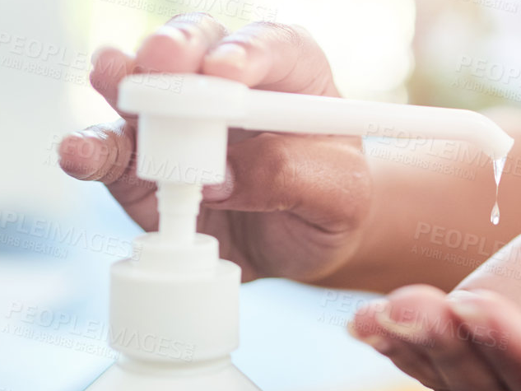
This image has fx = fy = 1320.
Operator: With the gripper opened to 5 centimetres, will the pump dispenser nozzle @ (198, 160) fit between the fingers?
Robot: No.
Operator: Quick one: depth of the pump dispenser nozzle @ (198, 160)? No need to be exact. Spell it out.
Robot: Forty-one centimetres.
